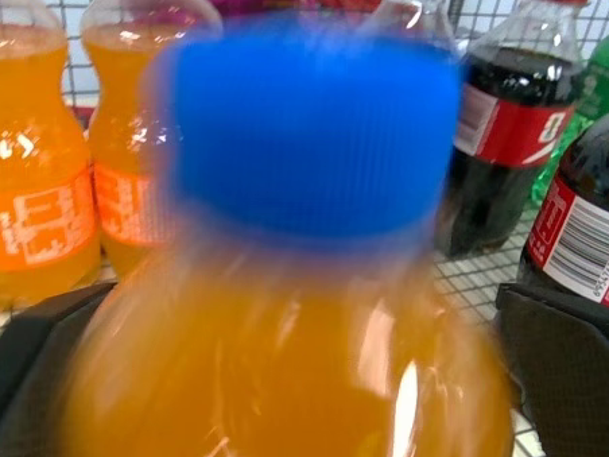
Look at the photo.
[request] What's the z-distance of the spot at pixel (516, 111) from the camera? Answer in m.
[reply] 0.273m, roughly.
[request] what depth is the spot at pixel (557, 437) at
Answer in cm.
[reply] It's about 8.2cm away.
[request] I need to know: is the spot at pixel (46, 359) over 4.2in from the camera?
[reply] No.
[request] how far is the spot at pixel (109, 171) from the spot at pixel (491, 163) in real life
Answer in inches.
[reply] The distance is about 7.7in.
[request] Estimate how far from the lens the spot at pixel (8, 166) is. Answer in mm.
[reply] Estimated at 206mm.
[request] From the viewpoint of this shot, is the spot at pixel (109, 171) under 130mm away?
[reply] No.
